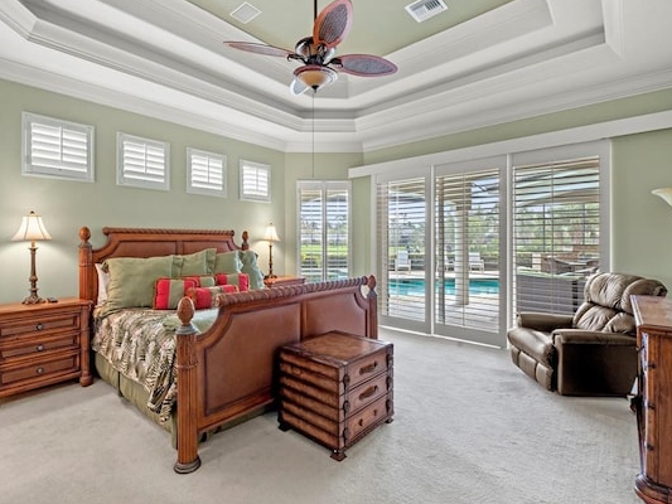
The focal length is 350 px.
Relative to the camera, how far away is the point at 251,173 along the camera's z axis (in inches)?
205

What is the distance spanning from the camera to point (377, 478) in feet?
6.54

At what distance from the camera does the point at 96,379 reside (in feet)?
10.6

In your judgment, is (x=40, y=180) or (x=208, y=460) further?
(x=40, y=180)

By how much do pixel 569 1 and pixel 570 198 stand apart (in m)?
1.87

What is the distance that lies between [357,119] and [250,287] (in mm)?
2790

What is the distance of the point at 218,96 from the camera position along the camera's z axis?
13.2ft

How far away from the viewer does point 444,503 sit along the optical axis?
183 centimetres

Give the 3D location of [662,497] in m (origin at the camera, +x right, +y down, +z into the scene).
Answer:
(1.58, 1.19, 1.82)

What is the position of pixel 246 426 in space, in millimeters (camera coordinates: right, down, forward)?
(-649, 1255, 2511)

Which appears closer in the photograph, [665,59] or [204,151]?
[665,59]

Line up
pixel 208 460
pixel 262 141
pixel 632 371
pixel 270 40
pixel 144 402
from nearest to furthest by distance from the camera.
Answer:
1. pixel 208 460
2. pixel 144 402
3. pixel 632 371
4. pixel 270 40
5. pixel 262 141

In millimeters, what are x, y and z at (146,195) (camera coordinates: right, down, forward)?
(-2219, -658, 4004)

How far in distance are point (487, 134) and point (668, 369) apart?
3374mm

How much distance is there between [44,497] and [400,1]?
4.19 m

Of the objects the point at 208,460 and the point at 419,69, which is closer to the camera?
the point at 208,460

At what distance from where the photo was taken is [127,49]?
10.3 feet

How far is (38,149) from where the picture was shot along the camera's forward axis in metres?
3.16

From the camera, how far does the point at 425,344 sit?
15.2 feet

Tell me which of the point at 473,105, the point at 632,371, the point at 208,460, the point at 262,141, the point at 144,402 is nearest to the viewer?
the point at 208,460

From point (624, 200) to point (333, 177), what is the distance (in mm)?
3594

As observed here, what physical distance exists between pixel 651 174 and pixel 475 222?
1.64 metres

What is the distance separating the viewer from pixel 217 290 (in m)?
3.36
